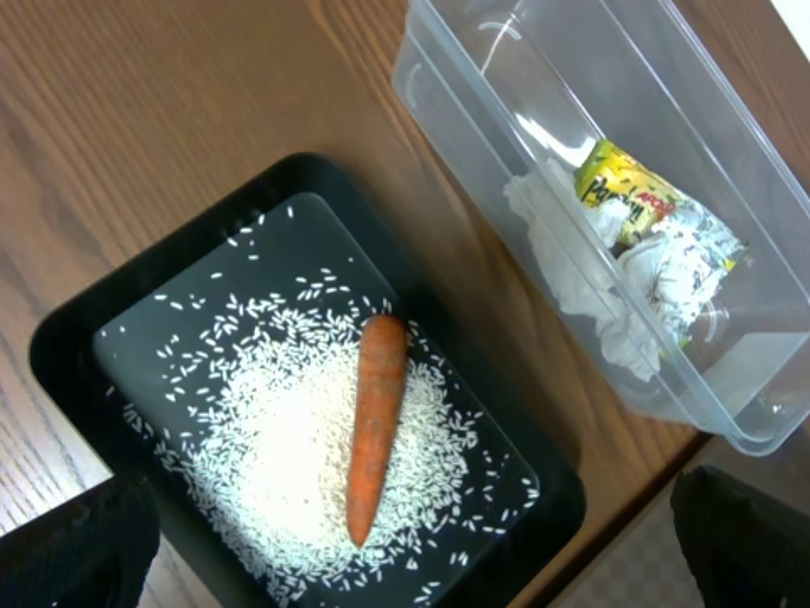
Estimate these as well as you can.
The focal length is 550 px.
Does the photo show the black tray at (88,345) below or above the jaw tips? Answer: Above
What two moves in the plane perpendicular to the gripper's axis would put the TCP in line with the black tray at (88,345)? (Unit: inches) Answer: 7.0 inches left, 3.1 inches down
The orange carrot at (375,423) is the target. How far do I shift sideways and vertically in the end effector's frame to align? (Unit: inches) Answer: 0.8 inches left, 4.9 inches down
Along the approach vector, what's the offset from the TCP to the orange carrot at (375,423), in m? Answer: Approximately 0.179 metres
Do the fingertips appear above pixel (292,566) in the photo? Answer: Yes
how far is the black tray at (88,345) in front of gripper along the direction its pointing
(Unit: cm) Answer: Approximately 18.9 centimetres
